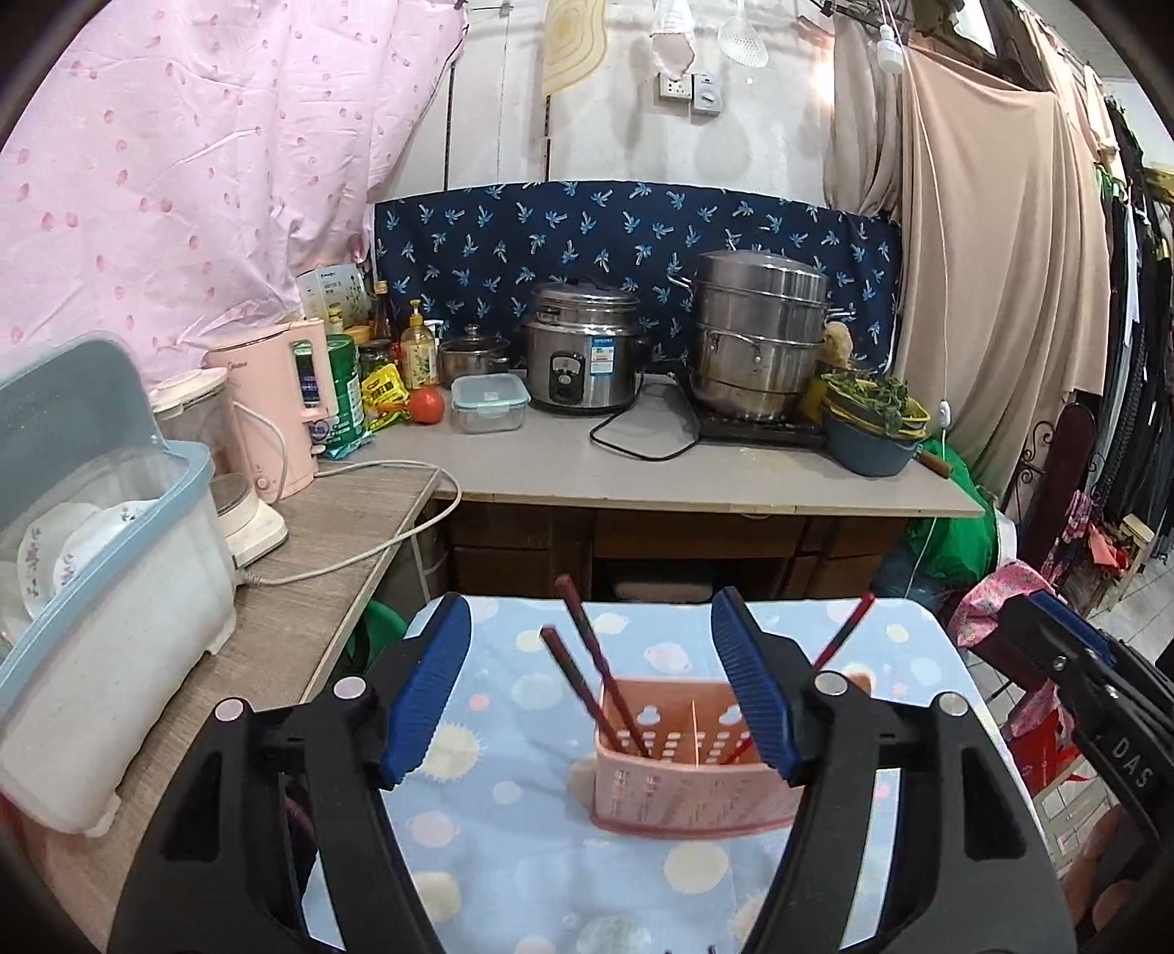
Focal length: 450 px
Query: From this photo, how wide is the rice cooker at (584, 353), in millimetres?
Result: Just about 233 millimetres.
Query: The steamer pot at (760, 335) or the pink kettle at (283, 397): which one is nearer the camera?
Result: Looks like the pink kettle.
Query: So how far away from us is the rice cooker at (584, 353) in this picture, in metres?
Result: 0.87 metres.
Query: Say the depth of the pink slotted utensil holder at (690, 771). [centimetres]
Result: The pink slotted utensil holder at (690, 771) sits about 21 centimetres away.
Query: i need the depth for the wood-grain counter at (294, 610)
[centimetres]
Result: Approximately 39 centimetres.
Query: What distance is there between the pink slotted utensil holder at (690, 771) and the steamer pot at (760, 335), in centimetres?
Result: roughly 75 centimetres
